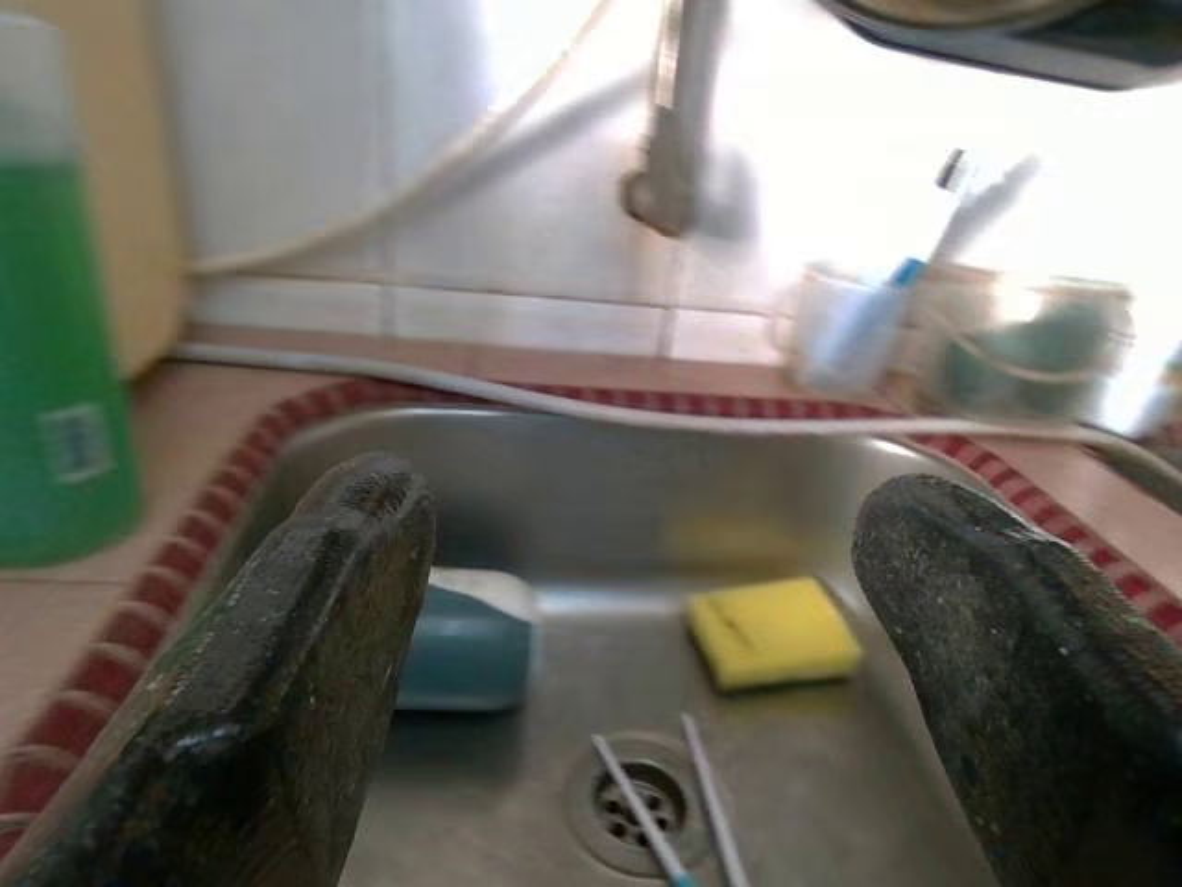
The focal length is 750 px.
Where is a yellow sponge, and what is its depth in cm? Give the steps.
Position in the image: (769, 632)
Opposite edges: (698, 642), (844, 624)
Size in the image = sqrt((844 - 698)^2 + (642 - 624)^2) = 147 px
Actual size: about 9.7 cm
Depth = focal length * actual size / size in the image = 750 * 9.7 / 147 = 49.5 cm
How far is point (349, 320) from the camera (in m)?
0.49
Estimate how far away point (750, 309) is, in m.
0.52
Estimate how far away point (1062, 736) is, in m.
0.06
